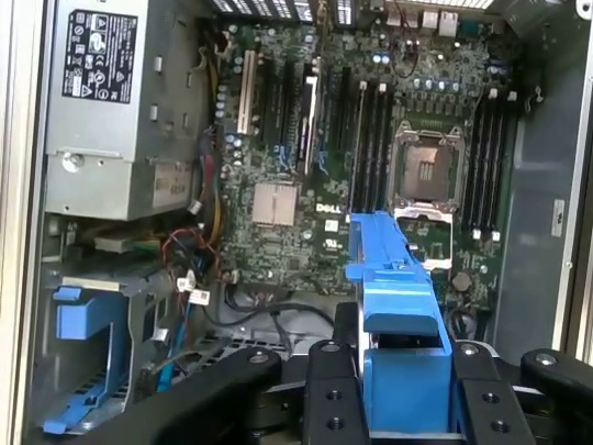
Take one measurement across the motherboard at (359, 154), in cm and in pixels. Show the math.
True size: about 30.9 cm
Edges: (221, 143), (507, 167)
Size in pixels = sqrt((507 - 221)^2 + (167 - 143)^2) = 287 px
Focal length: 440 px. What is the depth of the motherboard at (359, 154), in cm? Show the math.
Distance = focal length * true size / size in pixels = 440 * 30.9 / 287 = 47.4 cm
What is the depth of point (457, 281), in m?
0.475
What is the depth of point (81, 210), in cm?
32.5
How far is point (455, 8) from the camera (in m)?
0.428
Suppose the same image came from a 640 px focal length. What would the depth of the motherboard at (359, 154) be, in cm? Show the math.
Distance = focal length * true size / size in pixels = 640 * 30.9 / 287 = 68.9 cm
